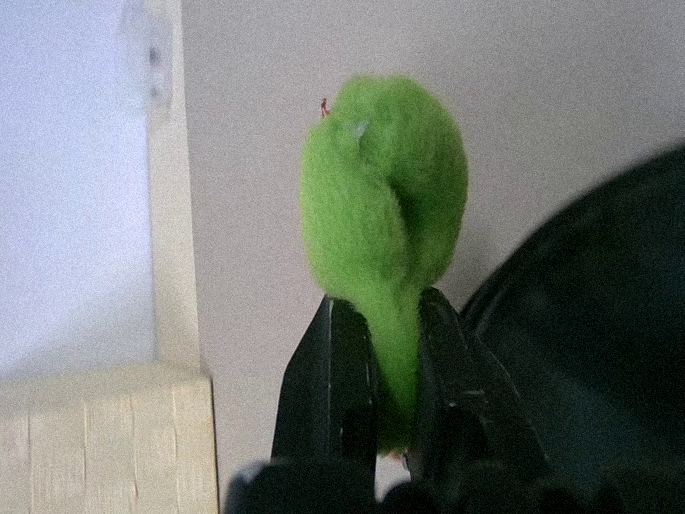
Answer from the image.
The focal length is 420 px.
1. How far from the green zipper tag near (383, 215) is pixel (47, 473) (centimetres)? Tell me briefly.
approx 34.4 cm
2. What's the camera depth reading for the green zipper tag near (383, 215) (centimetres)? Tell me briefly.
Approximately 7.1 cm.
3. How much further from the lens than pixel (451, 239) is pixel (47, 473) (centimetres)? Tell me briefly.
Depth difference is 21.2 cm.
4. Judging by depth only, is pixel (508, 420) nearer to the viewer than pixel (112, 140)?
Yes.
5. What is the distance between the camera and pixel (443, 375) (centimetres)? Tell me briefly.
6.3 cm or so.
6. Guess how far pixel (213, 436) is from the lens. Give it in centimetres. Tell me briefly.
Around 35.4 cm.
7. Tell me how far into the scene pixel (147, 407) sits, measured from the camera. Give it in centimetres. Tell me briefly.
Maybe 33.1 cm.
